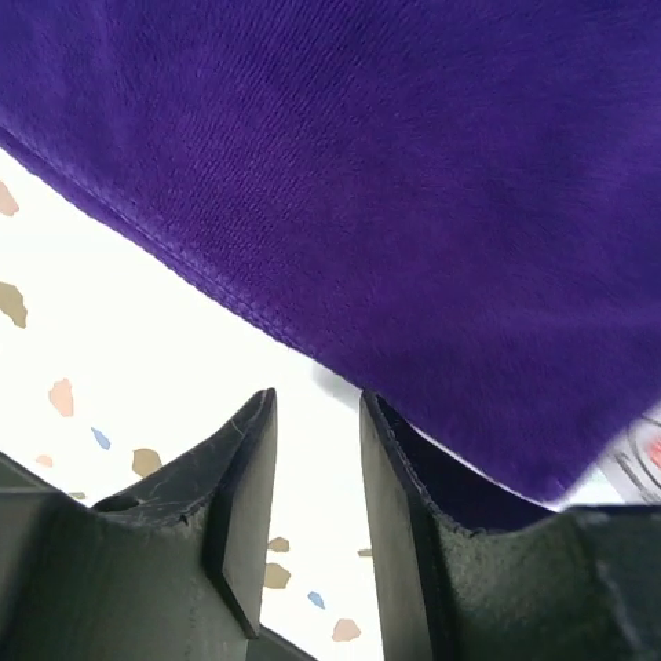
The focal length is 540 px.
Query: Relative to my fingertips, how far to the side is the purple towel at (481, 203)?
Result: 3.8 cm to the right, approximately.
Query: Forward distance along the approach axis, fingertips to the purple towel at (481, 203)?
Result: Roughly 2.1 cm.
